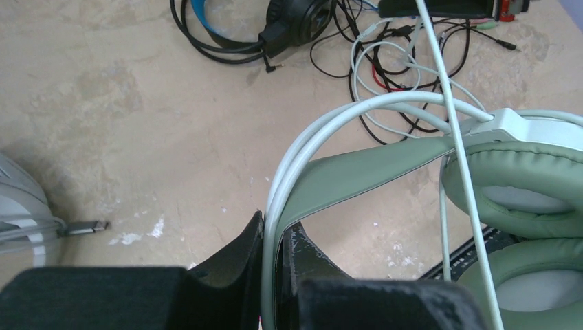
The distance separating the surface at (165, 204) and the surface at (556, 291) is roughly 15 inches.
The picture puts the surface at (556, 291) at a depth of 7 inches.
Relative to the camera, the surface at (159, 241) sits at a depth of 15 inches.
Checking the surface at (165, 204) against the surface at (534, 71), the one with less depth is the surface at (165, 204).
The surface at (511, 60) has a depth from the camera of 20 inches.
The distance from the camera to the surface at (388, 161) comes out to 5 inches.
